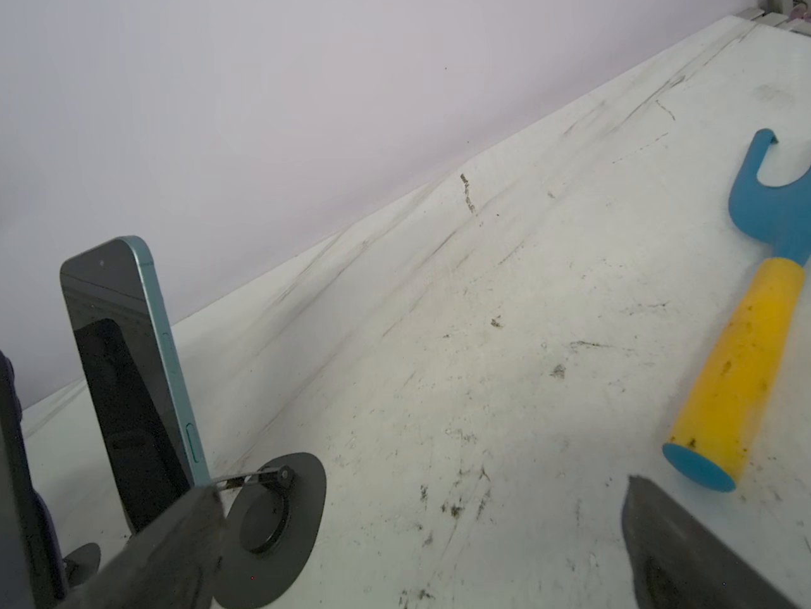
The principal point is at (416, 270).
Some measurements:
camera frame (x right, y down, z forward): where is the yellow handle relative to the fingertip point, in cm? [11.3, 0.7, 6.6]
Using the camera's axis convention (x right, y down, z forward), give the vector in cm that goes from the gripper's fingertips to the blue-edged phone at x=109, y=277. [-14.8, -4.4, 10.9]
